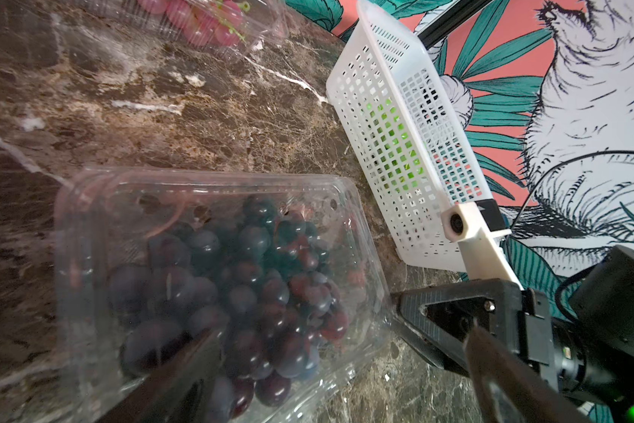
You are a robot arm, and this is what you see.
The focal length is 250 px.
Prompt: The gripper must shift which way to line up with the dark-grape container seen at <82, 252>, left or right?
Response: left

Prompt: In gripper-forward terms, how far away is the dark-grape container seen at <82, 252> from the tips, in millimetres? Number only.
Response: 46

